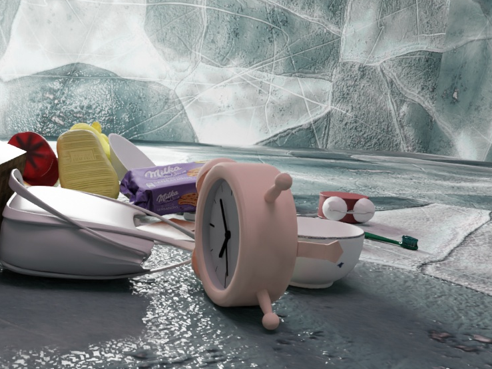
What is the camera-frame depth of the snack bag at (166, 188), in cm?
98.6
